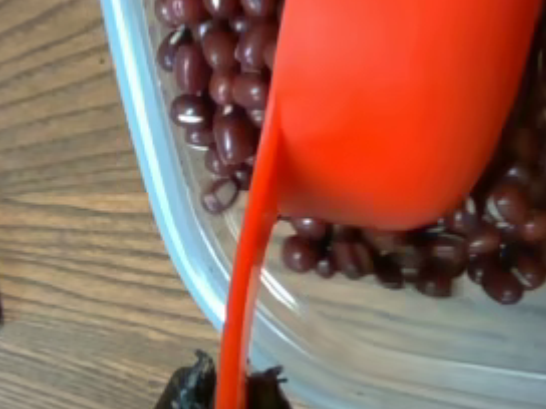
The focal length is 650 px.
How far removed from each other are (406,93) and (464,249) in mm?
41

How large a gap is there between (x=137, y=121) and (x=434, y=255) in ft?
0.192

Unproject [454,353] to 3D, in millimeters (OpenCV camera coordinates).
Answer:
(47, 39, 175)

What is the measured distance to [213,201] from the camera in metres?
0.110

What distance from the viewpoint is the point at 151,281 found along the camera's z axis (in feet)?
0.746

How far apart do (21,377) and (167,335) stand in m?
0.104

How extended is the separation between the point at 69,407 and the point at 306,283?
0.145m

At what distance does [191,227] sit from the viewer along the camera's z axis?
0.109 meters

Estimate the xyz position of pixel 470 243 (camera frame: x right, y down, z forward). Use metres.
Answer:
(0.035, 0.007, 0.118)

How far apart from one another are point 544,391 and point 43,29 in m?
0.188

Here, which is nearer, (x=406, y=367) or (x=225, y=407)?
(x=225, y=407)

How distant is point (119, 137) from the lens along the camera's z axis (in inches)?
8.44

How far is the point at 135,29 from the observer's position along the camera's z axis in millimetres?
102

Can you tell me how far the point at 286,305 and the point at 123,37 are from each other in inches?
4.53

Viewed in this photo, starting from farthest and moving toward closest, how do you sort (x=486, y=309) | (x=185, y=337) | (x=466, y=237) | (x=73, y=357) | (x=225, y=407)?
1. (x=73, y=357)
2. (x=185, y=337)
3. (x=486, y=309)
4. (x=466, y=237)
5. (x=225, y=407)

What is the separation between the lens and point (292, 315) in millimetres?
198

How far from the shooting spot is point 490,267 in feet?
0.387

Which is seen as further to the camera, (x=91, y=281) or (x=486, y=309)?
(x=91, y=281)

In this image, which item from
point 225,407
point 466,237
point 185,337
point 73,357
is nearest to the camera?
point 225,407

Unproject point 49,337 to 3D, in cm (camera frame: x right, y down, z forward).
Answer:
(-9.4, 5.6, 27.1)

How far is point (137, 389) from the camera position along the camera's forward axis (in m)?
0.250

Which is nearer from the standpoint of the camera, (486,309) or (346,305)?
(486,309)

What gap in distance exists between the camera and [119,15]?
101mm
